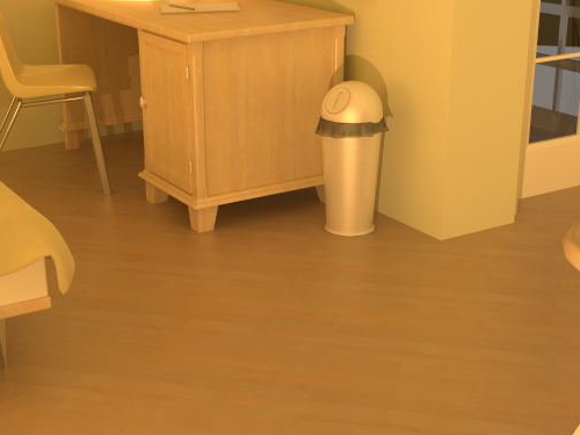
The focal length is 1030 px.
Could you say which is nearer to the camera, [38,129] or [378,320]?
[378,320]

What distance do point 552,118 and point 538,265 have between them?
86 cm

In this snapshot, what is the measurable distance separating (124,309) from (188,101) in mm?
857

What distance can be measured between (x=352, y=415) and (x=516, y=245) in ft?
4.32

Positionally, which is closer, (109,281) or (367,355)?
(367,355)

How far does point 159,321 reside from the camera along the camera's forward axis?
3.00 metres

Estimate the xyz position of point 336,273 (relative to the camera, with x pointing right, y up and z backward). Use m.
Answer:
(0.15, -0.18, -3.36)

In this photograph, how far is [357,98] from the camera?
3528 mm

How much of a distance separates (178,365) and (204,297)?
0.45 m

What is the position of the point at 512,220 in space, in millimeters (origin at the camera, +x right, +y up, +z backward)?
(805, -14, -3807)

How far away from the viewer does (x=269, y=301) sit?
3147 millimetres

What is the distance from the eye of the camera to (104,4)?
418 centimetres

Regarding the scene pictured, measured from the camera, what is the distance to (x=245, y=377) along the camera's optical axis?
268 centimetres

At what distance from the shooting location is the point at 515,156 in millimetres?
3720

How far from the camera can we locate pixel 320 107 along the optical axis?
12.7ft

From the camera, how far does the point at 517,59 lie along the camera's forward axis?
11.8ft

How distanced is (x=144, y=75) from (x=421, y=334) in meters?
1.56

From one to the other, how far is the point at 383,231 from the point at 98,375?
1.39 m

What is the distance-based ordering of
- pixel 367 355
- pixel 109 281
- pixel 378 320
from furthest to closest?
pixel 109 281, pixel 378 320, pixel 367 355

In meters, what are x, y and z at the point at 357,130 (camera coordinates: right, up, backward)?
(0.23, 0.30, -3.53)

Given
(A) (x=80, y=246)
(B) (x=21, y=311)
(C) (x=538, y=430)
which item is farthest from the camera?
(A) (x=80, y=246)

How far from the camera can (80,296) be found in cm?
317

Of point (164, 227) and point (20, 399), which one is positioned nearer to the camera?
point (20, 399)
